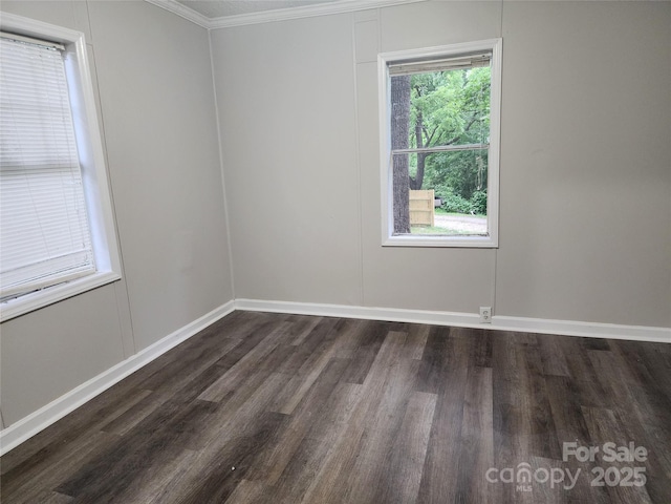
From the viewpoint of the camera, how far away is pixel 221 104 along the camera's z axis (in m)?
3.85

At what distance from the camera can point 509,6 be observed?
300 cm

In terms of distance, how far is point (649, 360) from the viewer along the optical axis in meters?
2.82

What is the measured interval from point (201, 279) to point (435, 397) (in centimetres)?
226

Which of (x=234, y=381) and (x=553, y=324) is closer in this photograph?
(x=234, y=381)

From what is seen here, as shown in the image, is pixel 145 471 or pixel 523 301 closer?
pixel 145 471

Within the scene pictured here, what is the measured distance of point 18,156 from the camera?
2.29 meters

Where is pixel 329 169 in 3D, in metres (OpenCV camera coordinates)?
(-0.05, -0.74, 3.67)

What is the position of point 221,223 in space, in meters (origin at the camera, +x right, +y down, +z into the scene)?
(-1.11, -0.28, 3.99)

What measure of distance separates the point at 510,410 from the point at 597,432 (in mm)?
422

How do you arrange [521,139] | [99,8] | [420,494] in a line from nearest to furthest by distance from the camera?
[420,494]
[99,8]
[521,139]

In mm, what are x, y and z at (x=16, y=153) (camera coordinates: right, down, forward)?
(-1780, -547, 2281)

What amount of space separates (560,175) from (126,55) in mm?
3282

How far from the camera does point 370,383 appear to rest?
8.87ft

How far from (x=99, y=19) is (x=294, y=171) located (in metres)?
1.78

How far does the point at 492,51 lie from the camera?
123 inches

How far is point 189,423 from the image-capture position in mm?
2357

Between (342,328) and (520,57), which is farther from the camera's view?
(342,328)

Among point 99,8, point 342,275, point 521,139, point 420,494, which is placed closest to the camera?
point 420,494

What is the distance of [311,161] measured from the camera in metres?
3.71

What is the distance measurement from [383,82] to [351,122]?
407 mm

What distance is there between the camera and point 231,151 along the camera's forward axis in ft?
12.9

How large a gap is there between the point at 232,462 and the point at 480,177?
2.72 metres
